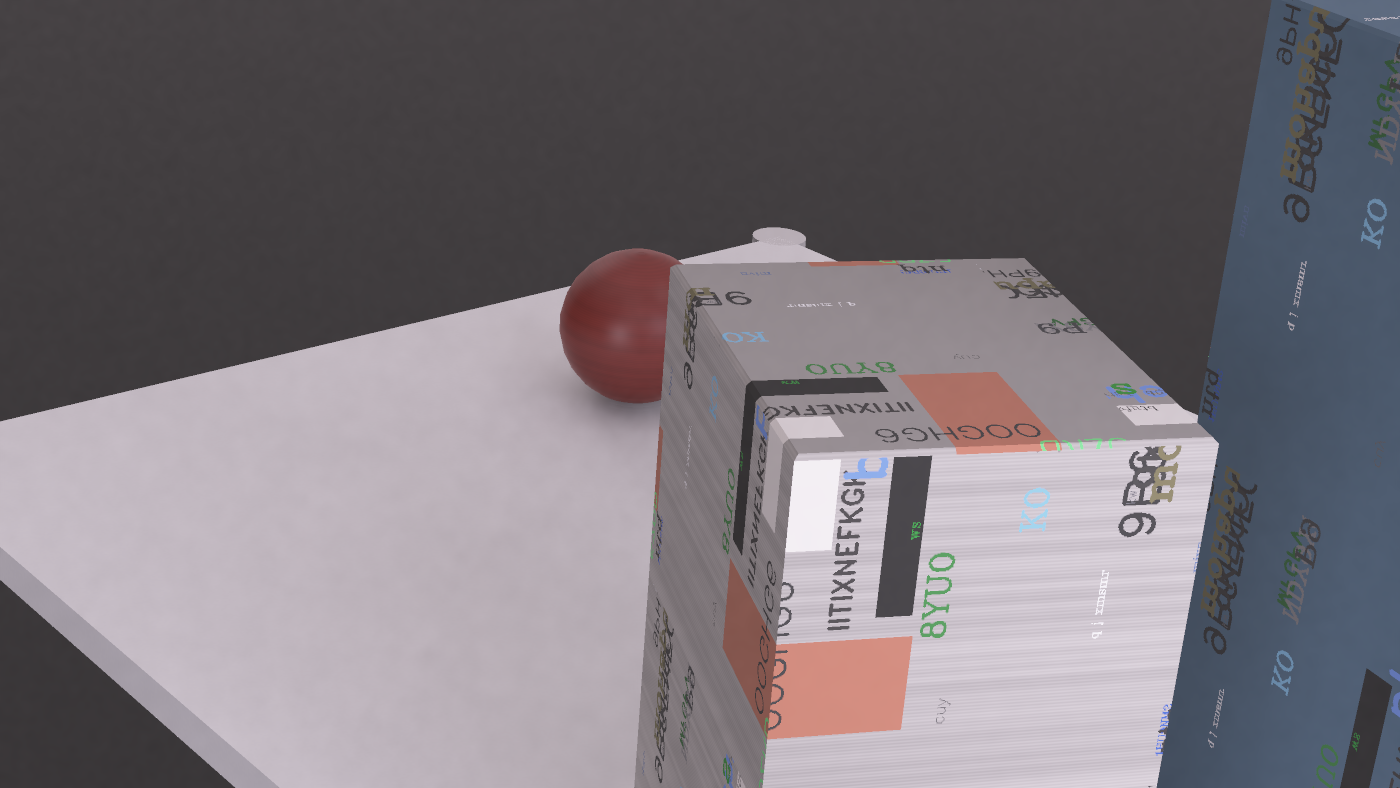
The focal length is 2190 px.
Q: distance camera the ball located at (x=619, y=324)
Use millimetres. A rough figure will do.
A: 586
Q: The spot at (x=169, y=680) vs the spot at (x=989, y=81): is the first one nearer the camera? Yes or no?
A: yes
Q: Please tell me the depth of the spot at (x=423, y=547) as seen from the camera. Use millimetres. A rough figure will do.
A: 525
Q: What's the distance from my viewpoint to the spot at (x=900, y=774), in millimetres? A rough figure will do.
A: 336
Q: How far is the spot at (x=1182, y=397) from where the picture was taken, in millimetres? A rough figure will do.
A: 2185
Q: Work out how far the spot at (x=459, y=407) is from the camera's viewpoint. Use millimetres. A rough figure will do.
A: 601
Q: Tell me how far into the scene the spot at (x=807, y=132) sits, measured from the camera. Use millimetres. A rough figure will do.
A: 2938
